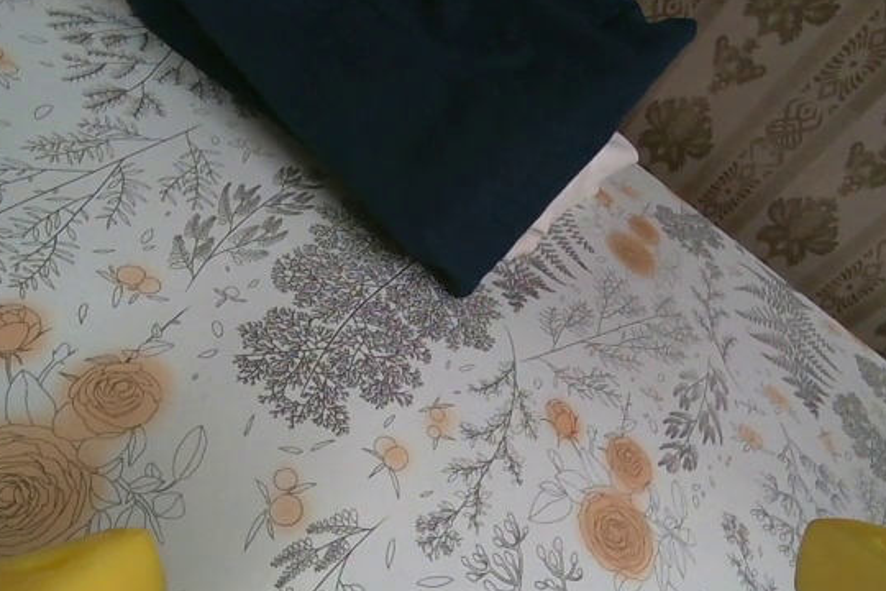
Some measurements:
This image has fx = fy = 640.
Q1. What's the forward offset of the navy cloth at pixel (452, 71) from the fingertips along the tool axis? Give it in centimetres.
A1. 26.3

Q2. pointing at the navy cloth at pixel (452, 71): required horizontal and vertical move
Give it in centimetres. Use signs: + is right and up.
A2. (-1.0, +4.5)

